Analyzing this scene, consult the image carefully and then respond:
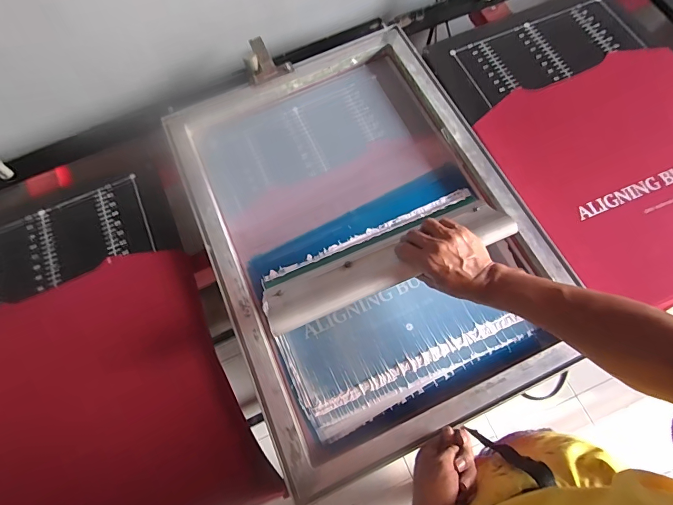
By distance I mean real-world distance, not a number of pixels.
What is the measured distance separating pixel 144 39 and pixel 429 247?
24.39 inches

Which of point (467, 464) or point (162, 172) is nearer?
point (467, 464)

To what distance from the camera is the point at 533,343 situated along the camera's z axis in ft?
1.747

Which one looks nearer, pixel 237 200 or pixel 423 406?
pixel 423 406

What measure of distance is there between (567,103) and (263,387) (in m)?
0.667

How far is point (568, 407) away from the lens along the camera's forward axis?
1204 mm

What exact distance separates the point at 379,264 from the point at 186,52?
554mm

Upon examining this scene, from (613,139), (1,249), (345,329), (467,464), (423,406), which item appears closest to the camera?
(467,464)

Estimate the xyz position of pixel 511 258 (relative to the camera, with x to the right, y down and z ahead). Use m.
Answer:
(0.263, 0.009, 0.581)

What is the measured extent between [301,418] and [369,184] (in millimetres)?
382

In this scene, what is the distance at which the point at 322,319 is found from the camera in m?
0.589

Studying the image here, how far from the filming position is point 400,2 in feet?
2.716

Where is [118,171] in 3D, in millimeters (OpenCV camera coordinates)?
(-433, -159, 847)

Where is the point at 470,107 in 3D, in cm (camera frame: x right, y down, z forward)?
(24.9, -26.5, 73.0)

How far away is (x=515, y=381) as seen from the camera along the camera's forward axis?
49.2 cm

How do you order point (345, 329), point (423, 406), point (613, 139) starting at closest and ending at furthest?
point (423, 406) < point (345, 329) < point (613, 139)

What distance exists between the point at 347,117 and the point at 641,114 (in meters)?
0.489

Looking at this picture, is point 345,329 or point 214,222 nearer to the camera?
point 345,329

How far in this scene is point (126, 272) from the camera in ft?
2.147

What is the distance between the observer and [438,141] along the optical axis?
26.71 inches

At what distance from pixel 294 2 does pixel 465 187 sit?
0.468m

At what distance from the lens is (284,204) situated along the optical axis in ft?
2.263

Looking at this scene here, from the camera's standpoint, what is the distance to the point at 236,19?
2.429 ft
